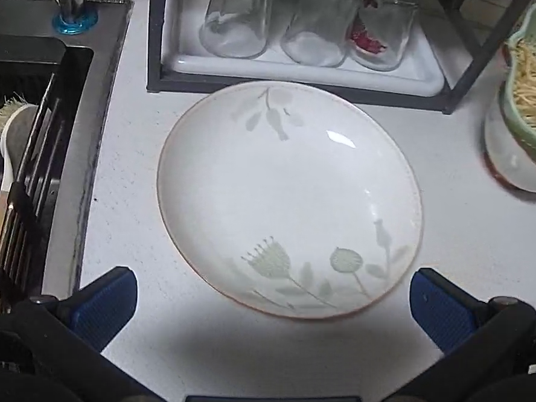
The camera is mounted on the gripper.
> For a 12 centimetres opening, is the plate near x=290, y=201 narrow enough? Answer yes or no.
no
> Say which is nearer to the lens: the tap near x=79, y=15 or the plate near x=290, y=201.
the plate
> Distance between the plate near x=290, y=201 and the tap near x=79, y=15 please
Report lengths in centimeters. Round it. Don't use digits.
twenty-six centimetres
